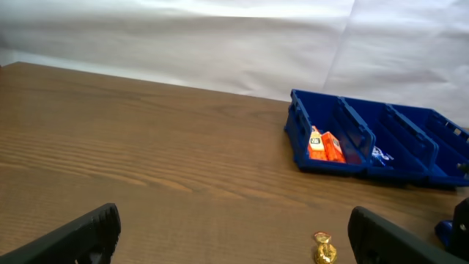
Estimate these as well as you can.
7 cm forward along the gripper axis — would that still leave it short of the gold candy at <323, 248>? Yes
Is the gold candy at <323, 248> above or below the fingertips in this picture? Below
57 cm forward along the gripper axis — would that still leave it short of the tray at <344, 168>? No
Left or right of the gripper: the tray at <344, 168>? Right
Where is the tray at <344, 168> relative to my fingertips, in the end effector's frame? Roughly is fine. Right: 16 cm / down: 14 cm / forward: 24 cm
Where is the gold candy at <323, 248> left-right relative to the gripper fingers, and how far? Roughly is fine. Right: 10 cm
